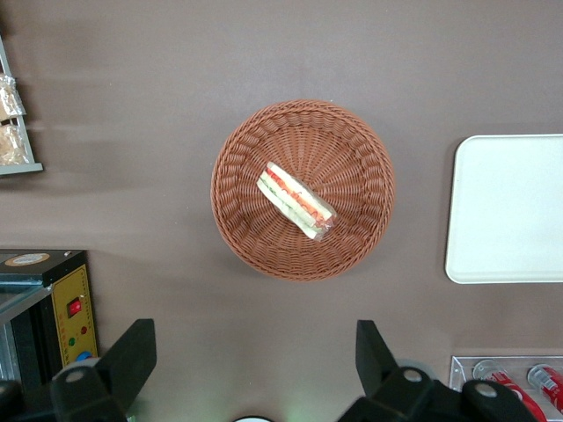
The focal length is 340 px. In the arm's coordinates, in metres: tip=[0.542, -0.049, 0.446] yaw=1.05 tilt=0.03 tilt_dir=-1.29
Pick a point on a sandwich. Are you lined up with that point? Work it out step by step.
Sandwich: at (297, 201)
Spot straight below the gripper: (280, 204)
Error right in the picture: about 0.026 m
Error up in the picture: about 0.007 m
Picture right, in the arm's axes = (cos(yaw), sin(yaw)) = (cos(1.05), sin(1.05)) = (0.498, 0.867)
Picture up, in the arm's axes = (-sin(yaw), cos(yaw)) = (-0.867, 0.498)
Move = error right * picture right + error up * picture up = 0.026 * (0.498, 0.867) + 0.007 * (-0.867, 0.498) = (0.007, 0.026) m
Goal = tip + move = (0.542, -0.049) + (0.007, 0.026) = (0.549, -0.023) m
Length of the move = sqrt(0.007^2 + 0.026^2) = 0.027 m
Lined up (within 0.02 m)? 0.027 >= 0.02, so no
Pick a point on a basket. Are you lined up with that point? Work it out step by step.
Basket: at (255, 242)
Spot straight below the gripper: (280, 204)
Error right in the picture: about -0.045 m
Error up in the picture: about -0.076 m
Picture right, in the arm's axes = (cos(yaw), sin(yaw)) = (cos(1.05), sin(1.05)) = (0.498, 0.867)
Picture up, in the arm's axes = (-sin(yaw), cos(yaw)) = (-0.867, 0.498)
Move = error right * picture right + error up * picture up = -0.045 * (0.498, 0.867) + (-0.076) * (-0.867, 0.498) = (0.043, -0.077) m
Goal = tip + move = (0.542, -0.049) + (0.043, -0.077) = (0.585, -0.126) m
Length of the move = sqrt(0.043^2 + (-0.077)^2) = 0.088 m
Lined up (within 0.02 m)? 0.088 >= 0.02, so no
